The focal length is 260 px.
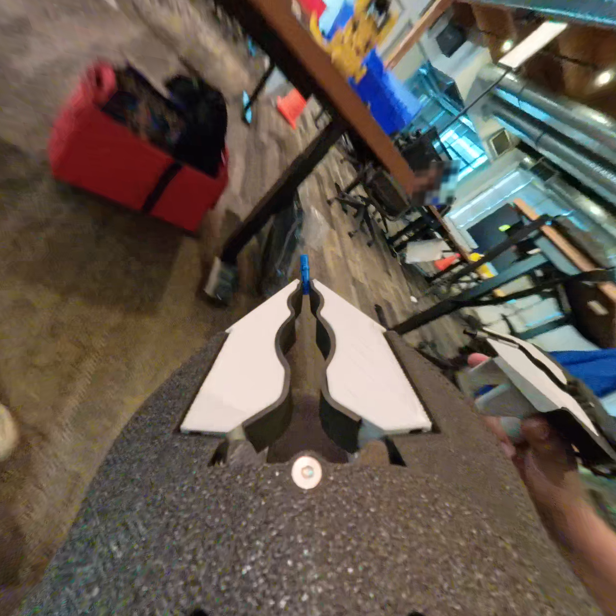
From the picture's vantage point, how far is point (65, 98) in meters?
0.93

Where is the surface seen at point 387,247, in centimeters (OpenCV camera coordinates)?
(106.6, -80.7, 346.9)

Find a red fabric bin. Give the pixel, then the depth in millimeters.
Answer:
(133, 166), 750 millimeters

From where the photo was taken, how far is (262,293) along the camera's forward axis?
116.3 centimetres

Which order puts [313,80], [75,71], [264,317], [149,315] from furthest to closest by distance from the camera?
[75,71], [149,315], [313,80], [264,317]

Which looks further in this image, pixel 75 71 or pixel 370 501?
pixel 75 71

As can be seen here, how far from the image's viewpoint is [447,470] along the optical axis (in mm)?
56

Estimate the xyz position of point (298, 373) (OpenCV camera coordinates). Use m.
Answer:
(-0.038, 0.271, 1.068)

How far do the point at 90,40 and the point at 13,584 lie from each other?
6.310 ft

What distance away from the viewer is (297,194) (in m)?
0.94

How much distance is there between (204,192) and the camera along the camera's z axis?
879 millimetres

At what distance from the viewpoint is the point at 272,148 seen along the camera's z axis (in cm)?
218.8

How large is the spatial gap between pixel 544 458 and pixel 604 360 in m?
1.65

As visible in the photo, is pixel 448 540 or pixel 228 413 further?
pixel 228 413

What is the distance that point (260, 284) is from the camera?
3.876 feet

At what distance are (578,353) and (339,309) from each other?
1.89m

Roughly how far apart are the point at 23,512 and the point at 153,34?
2.52 m

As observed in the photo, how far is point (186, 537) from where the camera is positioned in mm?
43
